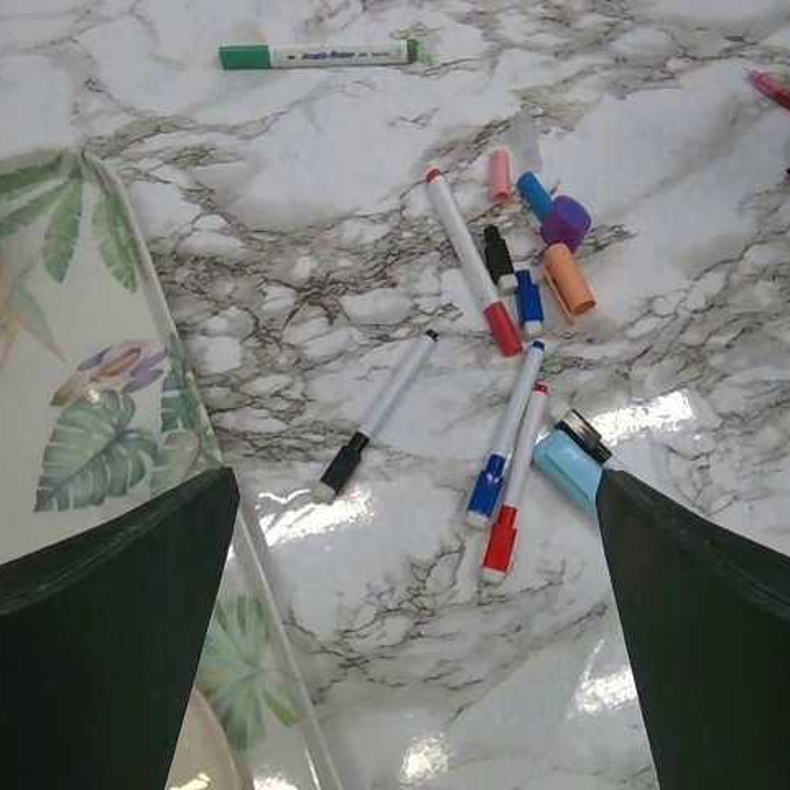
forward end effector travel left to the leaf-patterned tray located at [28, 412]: 12.9 centimetres.
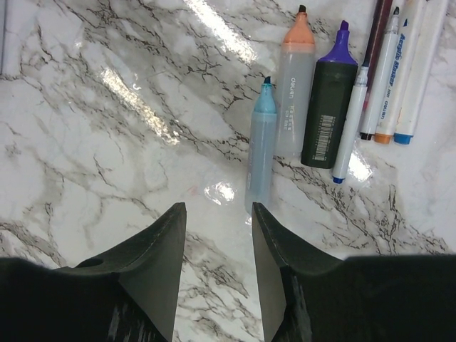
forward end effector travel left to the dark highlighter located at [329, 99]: 8.0 centimetres.
